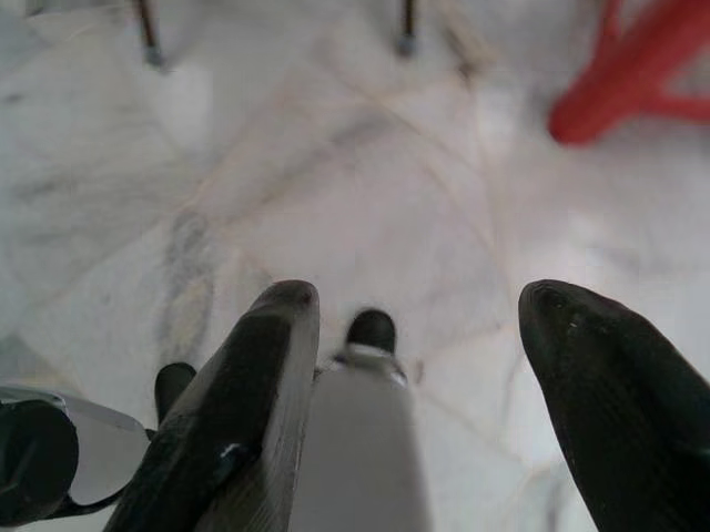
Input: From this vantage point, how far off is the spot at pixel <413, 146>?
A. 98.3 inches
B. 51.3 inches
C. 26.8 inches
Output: C
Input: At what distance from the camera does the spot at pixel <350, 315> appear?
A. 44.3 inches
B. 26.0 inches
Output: B
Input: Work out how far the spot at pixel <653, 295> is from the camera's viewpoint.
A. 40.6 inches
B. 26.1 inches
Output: B
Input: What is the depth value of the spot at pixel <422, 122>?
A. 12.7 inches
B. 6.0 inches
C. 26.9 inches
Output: C
